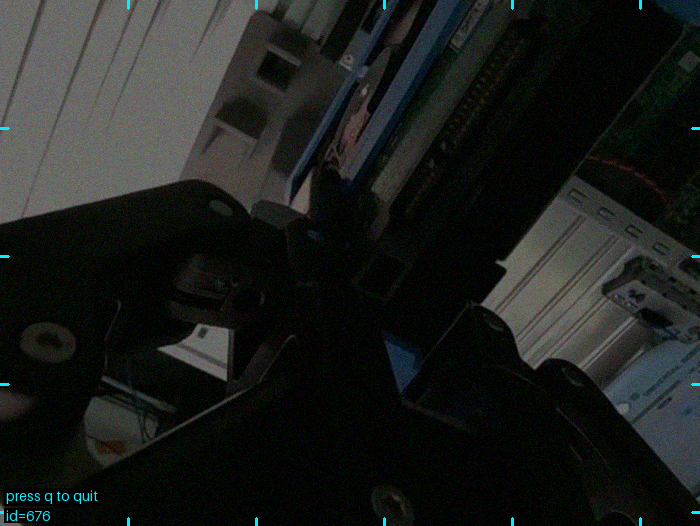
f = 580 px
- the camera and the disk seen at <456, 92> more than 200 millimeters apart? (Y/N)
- N
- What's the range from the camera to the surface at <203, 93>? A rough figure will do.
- Its depth is about 472 millimeters.
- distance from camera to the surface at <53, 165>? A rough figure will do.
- It's roughly 500 millimeters from the lens.
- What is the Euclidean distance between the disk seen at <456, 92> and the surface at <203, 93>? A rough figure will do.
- Straight line: 395 millimeters.
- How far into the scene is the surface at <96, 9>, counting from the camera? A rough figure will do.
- Approximately 439 millimeters.
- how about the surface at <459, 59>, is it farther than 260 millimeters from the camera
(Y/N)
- N
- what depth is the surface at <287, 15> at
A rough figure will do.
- About 443 millimeters from the camera.
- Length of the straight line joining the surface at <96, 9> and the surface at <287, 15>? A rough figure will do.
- It's about 148 millimeters.
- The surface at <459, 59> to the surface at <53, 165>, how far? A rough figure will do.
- 474 millimeters
